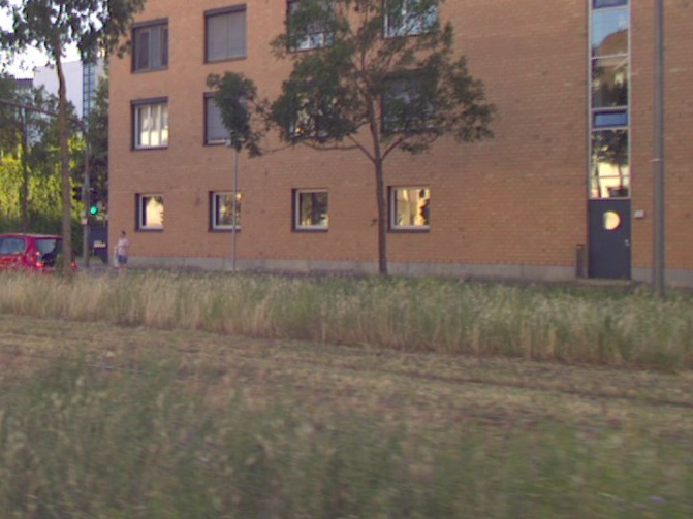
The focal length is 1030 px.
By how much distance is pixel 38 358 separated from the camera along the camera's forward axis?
9.74 meters

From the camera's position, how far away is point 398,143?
36.0m

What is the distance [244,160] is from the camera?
3888 cm

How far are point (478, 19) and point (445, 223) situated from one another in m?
6.44

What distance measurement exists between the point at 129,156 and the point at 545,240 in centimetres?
1697

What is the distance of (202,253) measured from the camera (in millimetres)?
39989

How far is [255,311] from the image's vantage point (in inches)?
552

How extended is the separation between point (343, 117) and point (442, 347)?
56.0ft

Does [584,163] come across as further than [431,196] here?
No

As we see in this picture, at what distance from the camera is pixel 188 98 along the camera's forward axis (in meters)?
40.1

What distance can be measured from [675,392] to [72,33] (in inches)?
557

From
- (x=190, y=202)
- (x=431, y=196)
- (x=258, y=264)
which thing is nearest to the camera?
(x=258, y=264)

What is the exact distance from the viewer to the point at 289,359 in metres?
10.3

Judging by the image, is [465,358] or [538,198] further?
[538,198]

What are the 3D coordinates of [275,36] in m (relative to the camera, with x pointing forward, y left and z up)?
(30.23, 2.05, 6.32)

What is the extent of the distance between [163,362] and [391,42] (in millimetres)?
20560

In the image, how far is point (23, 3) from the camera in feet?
62.6

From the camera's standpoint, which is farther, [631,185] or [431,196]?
[631,185]

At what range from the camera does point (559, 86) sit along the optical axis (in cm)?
3342

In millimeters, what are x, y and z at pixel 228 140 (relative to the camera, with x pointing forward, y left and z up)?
(36100, 4080, 4020)

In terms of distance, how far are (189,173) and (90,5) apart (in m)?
20.8

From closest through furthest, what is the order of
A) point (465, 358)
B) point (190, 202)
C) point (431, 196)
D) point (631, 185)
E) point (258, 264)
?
point (465, 358)
point (258, 264)
point (431, 196)
point (631, 185)
point (190, 202)

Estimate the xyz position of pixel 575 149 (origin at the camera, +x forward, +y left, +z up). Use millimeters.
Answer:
(33227, -6592, 3243)
